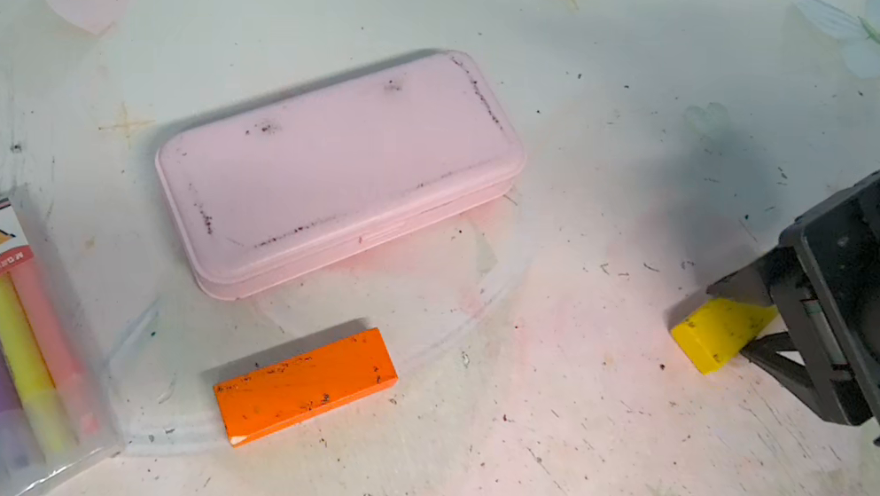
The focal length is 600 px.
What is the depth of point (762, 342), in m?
0.32
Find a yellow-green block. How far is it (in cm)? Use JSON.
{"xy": [723, 326], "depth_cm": 33.0}
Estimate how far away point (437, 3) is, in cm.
41.6
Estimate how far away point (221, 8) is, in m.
0.39
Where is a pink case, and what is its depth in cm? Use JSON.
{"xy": [333, 170], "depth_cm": 32.2}
